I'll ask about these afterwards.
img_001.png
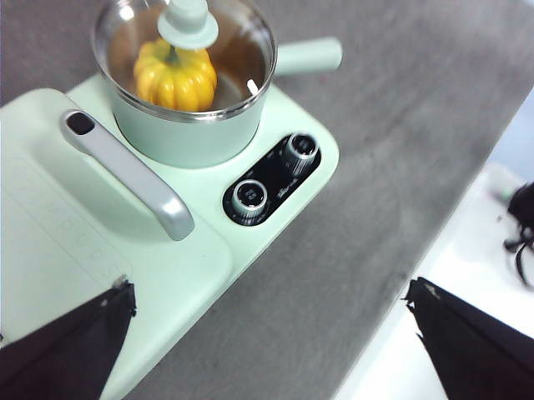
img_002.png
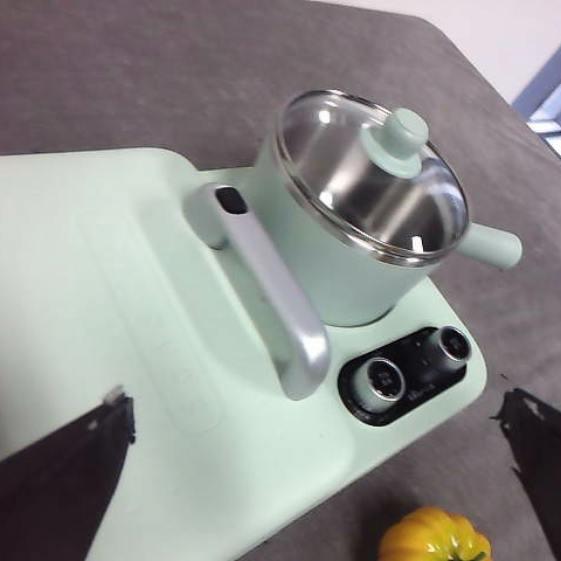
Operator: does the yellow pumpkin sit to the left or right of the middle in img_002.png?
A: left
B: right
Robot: B
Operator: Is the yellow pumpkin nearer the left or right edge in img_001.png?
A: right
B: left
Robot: B
